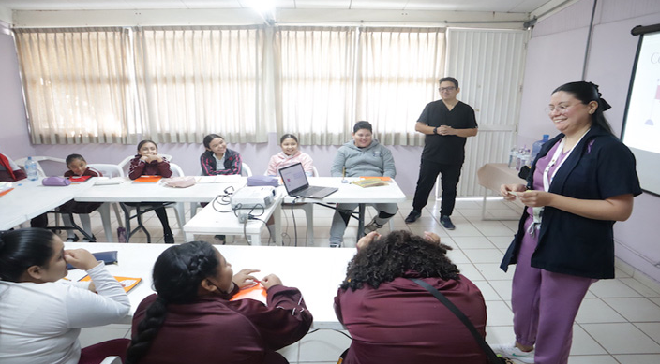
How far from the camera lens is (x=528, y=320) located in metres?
1.86

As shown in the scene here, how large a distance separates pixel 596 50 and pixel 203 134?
455cm

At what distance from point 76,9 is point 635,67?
19.9 ft

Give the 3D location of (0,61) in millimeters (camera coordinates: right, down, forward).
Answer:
(-4150, -1523, 4490)

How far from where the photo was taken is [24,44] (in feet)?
15.2

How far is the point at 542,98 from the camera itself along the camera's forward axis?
169 inches

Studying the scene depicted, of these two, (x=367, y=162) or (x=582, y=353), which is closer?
(x=582, y=353)

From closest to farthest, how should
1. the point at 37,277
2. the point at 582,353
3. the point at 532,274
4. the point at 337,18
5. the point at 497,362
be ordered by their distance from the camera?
the point at 497,362 → the point at 37,277 → the point at 532,274 → the point at 582,353 → the point at 337,18

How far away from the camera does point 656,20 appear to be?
2.68 meters

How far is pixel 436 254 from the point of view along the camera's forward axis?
1.12m

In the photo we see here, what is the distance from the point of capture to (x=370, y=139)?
370 cm

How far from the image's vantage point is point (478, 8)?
4.46 meters

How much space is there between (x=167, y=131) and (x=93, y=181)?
1.77 m

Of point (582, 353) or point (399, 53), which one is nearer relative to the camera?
point (582, 353)

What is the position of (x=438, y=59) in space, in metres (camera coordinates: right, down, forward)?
(1.41, -1.59, 4.61)

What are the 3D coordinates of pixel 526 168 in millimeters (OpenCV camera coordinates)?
(1255, -84, 2270)

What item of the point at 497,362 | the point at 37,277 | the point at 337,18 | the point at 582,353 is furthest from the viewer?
the point at 337,18

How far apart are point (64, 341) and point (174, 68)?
421 centimetres

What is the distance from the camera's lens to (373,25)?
4.63m

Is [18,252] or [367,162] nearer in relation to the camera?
[18,252]

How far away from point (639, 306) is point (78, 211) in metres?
4.53

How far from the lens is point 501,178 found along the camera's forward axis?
3956 mm

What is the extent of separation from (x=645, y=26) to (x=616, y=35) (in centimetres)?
38
